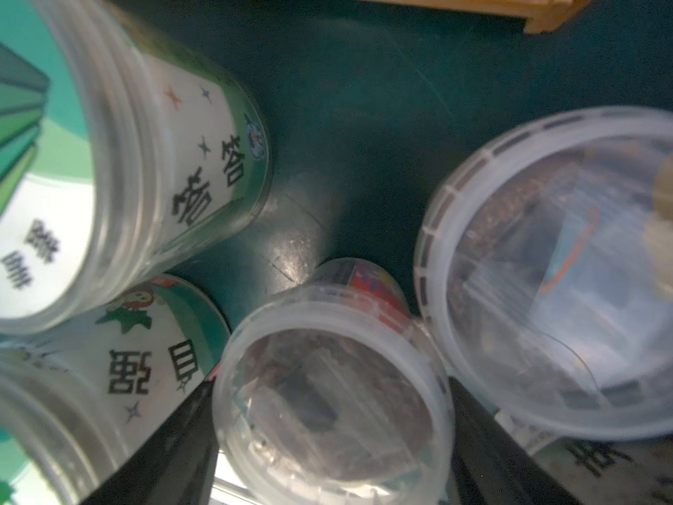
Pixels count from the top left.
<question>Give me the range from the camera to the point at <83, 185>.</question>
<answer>5.6 centimetres</answer>
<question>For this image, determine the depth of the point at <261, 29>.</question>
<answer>12.0 centimetres</answer>
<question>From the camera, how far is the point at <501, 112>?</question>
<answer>11.8 centimetres</answer>
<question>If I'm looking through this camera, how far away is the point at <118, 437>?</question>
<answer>9.5 centimetres</answer>
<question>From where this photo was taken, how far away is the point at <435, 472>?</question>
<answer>8.0 centimetres</answer>
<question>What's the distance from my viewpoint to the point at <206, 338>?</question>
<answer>14.2 centimetres</answer>
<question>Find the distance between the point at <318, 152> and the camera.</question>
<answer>13.1 centimetres</answer>
